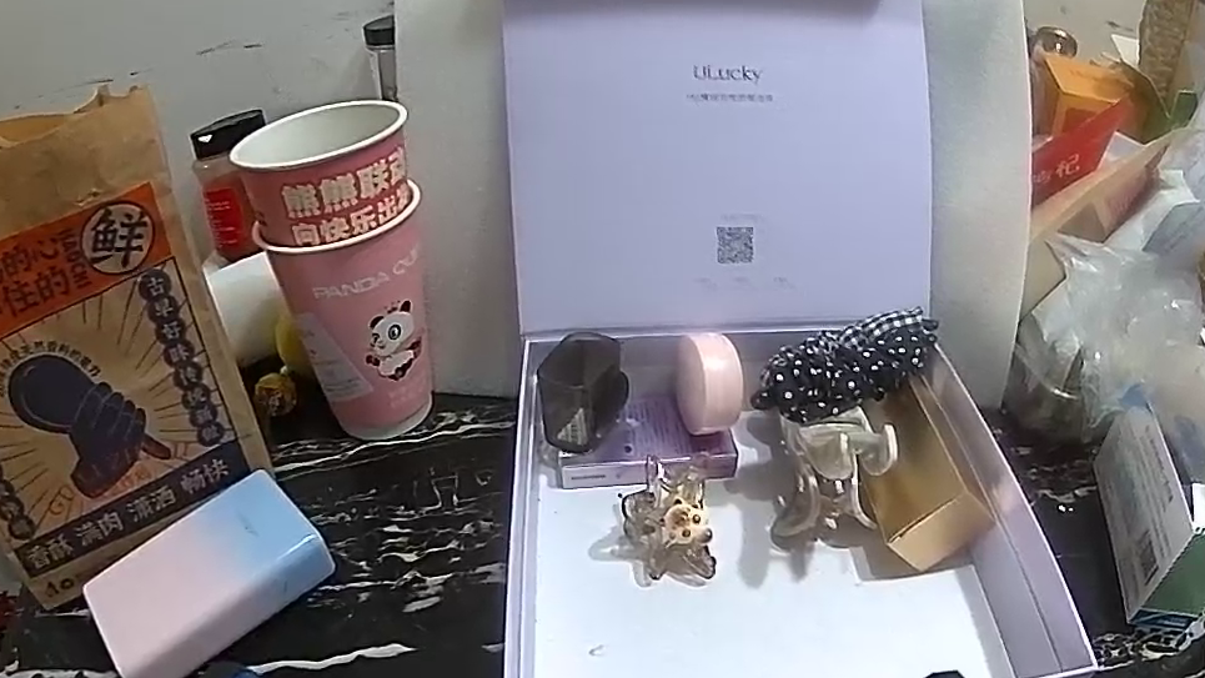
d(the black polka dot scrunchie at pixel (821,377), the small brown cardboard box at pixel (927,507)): 3 inches.
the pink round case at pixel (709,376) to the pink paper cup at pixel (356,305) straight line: 7 inches.
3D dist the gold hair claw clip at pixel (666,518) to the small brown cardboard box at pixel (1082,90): 20 inches.
